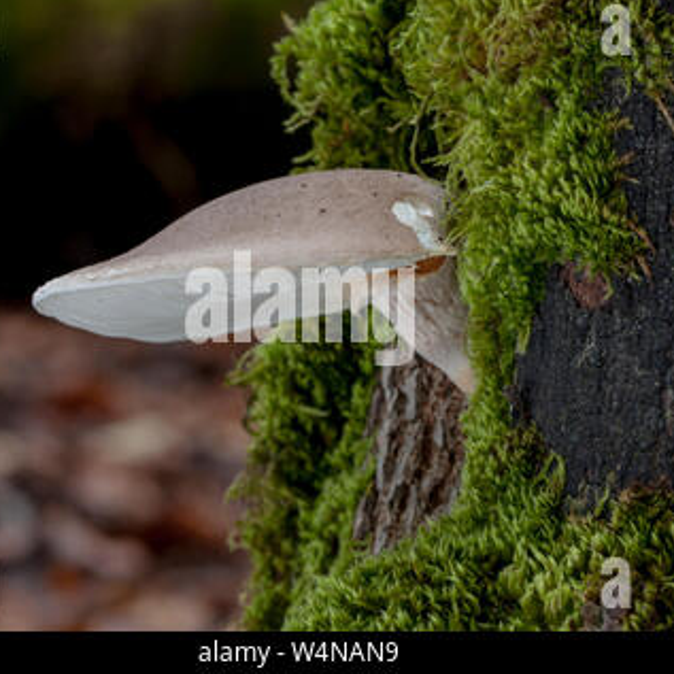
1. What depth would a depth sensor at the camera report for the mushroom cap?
0.333 metres
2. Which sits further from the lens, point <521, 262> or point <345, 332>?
Point <345, 332>
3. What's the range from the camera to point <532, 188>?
0.334 metres
